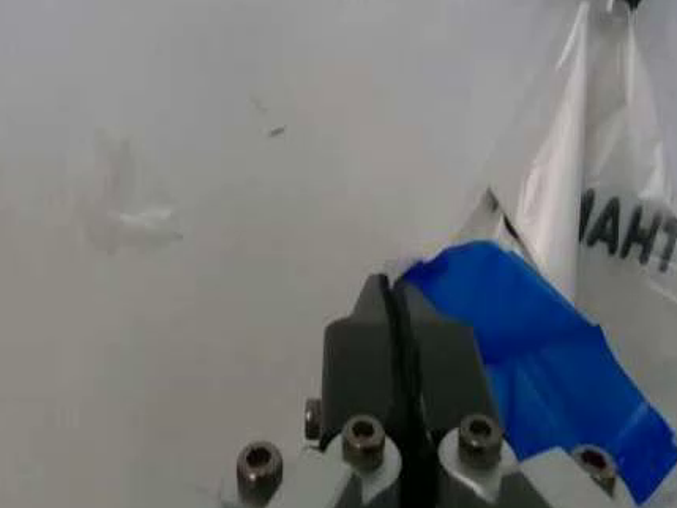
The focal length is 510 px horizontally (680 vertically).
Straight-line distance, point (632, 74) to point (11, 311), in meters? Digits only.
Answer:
0.513
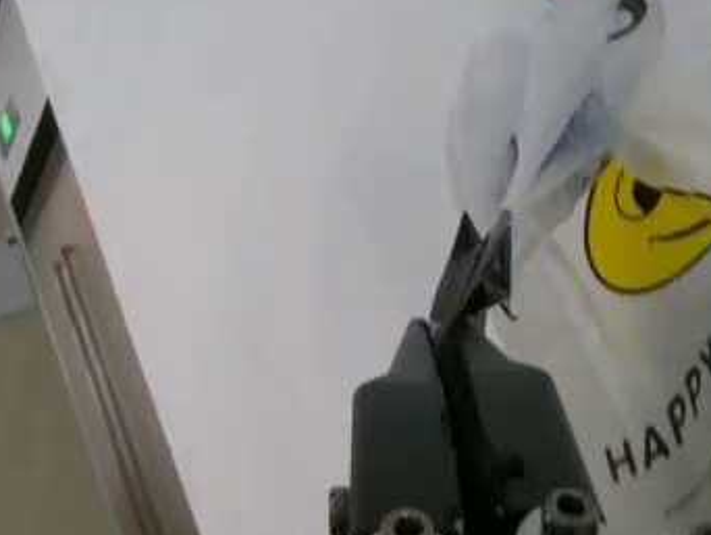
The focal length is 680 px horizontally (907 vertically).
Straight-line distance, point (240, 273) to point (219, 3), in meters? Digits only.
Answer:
0.232
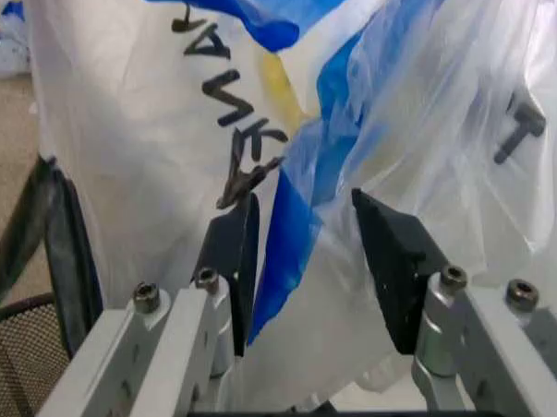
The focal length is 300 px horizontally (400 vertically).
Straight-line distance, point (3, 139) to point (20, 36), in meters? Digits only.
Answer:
0.197
